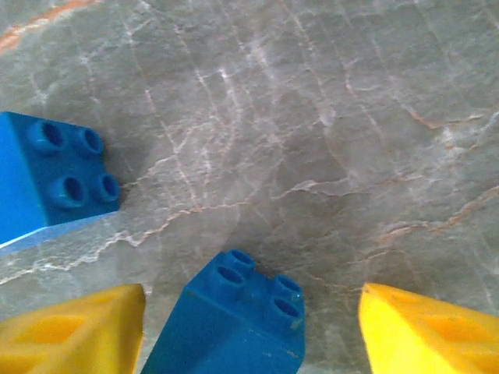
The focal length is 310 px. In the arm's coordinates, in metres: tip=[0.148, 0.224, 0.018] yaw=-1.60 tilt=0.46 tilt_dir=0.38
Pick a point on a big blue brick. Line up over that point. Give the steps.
Big blue brick: at (236, 321)
Spot straight below the gripper: (253, 298)
Offset right in the image ≈ -0.001 m
Offset up in the image ≈ 0.002 m
Image right, in the arm's axes = (cos(yaw), sin(yaw)) = (cos(-1.60), sin(-1.60)) = (-0.029, -1.000)
Image up, in the arm's axes = (-sin(yaw), cos(yaw)) = (1.000, -0.029)
Move = offset right × image right + offset up × image up = -0.001 × (-0.029, -1.000) + 0.002 × (1.000, -0.029) = (0.002, 0.001) m
New position = tip + move = (0.148, 0.224) + (0.002, 0.001) = (0.150, 0.225) m
Distance to move = √(0.002² + 0.001²) = 0.002 m
Lined up before moving (within 0.02 m)? 0.002 < 0.02, so yes
